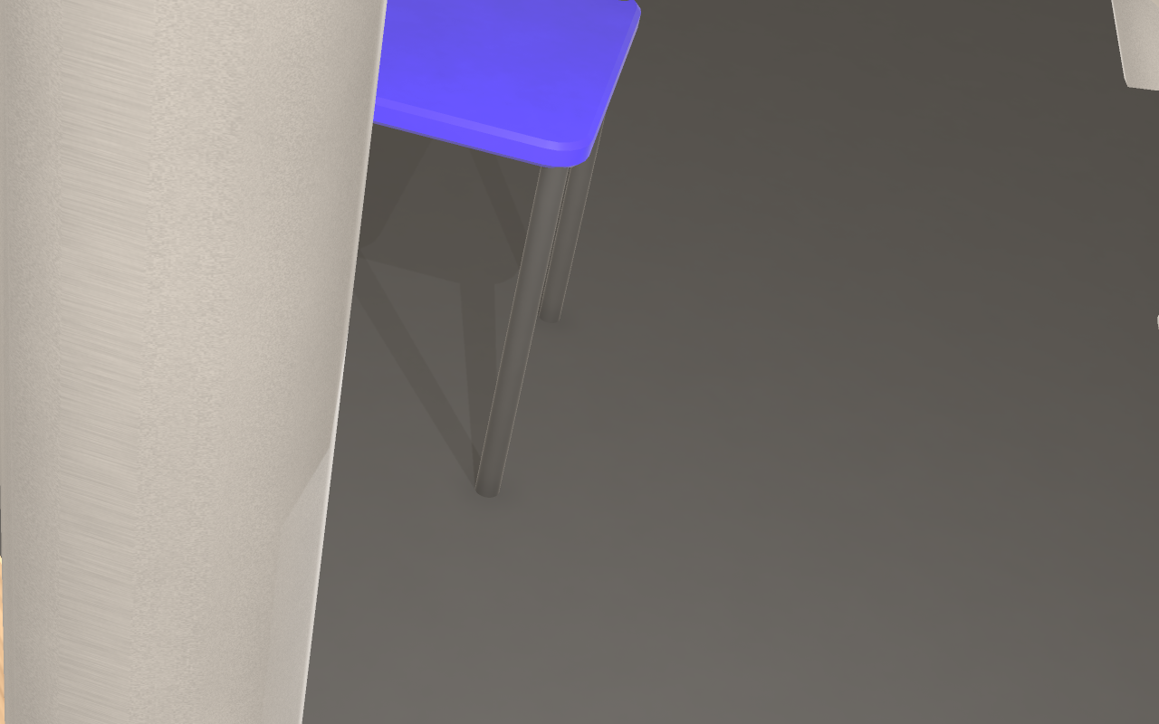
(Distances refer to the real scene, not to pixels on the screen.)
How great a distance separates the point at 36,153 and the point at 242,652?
13.1 cm

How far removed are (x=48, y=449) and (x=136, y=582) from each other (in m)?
0.04

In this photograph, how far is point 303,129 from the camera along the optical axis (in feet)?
1.09

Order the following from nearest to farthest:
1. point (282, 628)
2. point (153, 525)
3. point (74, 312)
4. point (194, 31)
point (194, 31)
point (74, 312)
point (153, 525)
point (282, 628)

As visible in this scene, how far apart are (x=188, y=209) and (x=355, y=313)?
1962 millimetres

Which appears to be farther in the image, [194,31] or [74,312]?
[74,312]

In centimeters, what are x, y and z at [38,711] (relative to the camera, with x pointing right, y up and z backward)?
(-12.6, -8.2, -41.9)

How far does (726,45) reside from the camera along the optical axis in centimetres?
317.1

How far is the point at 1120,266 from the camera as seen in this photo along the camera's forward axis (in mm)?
2780

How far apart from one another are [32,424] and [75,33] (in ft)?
0.31

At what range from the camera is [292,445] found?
0.38 meters

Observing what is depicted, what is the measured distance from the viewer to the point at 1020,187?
9.632 ft

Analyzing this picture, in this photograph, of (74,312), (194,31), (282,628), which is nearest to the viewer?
(194,31)

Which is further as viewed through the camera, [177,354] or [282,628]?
[282,628]

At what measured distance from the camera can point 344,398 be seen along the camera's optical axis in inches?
84.03

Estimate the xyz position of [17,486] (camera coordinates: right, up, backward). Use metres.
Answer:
(-0.121, -0.027, -0.386)

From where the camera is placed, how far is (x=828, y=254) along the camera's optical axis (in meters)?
2.64

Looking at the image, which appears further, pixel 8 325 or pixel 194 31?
pixel 8 325

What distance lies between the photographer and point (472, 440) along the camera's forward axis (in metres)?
2.12

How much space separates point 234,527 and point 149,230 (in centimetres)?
7.8

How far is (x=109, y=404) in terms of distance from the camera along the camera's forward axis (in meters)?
0.36

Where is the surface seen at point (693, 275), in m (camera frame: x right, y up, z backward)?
(0.159, 0.121, -2.515)
